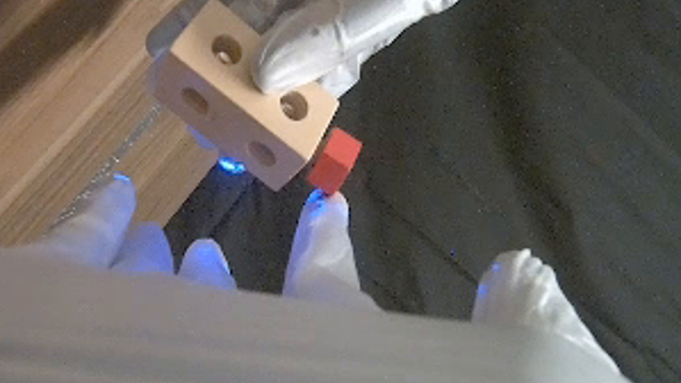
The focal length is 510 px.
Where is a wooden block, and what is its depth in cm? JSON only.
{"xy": [263, 128], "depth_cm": 19.3}
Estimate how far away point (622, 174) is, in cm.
77.2
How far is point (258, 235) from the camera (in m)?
0.677
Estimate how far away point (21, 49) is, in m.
0.248
